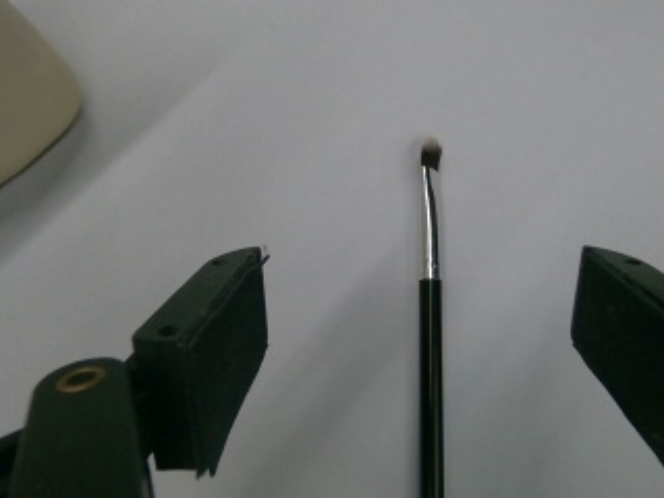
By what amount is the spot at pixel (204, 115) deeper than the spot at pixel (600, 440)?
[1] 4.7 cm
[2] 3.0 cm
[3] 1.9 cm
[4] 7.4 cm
1
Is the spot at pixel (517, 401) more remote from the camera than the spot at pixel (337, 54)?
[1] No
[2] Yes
1
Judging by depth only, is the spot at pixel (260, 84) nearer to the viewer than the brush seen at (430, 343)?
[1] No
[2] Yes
1
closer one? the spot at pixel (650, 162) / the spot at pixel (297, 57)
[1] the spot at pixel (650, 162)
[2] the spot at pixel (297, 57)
1
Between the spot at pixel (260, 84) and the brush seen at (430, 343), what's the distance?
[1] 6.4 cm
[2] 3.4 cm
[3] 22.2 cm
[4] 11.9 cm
4
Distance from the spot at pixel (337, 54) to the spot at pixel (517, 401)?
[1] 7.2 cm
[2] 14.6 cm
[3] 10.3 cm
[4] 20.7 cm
2
